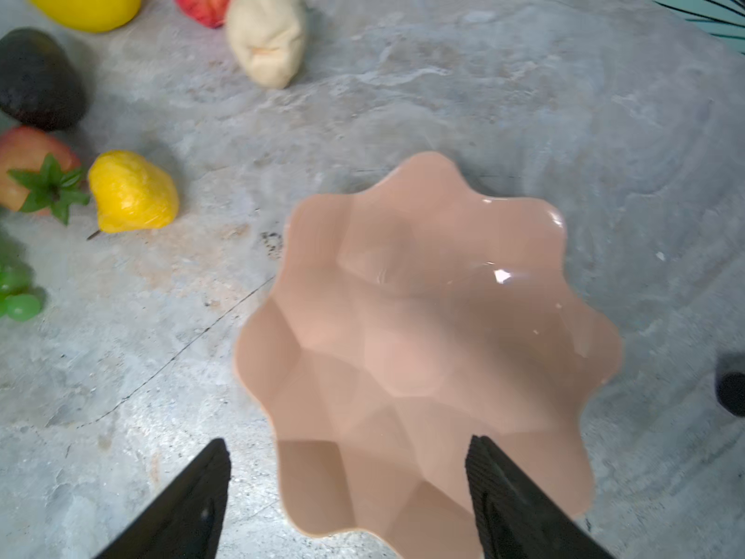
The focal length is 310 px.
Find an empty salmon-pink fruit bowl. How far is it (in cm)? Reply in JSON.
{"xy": [421, 339], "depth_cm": 26.6}
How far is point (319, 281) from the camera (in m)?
0.249
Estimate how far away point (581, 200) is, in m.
0.299
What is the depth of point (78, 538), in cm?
22.8
